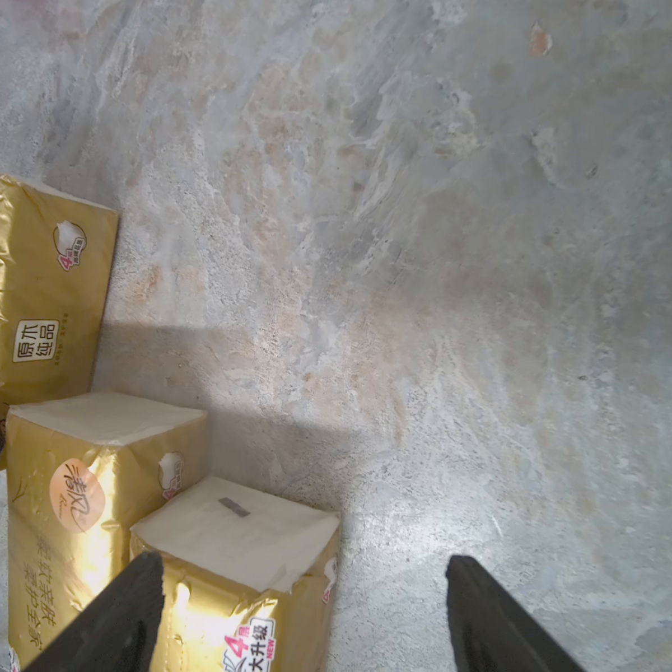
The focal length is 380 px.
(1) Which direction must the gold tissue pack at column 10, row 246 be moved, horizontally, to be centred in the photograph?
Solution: right
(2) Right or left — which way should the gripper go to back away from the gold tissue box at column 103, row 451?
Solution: right
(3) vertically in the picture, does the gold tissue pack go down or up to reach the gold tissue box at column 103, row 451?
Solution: down
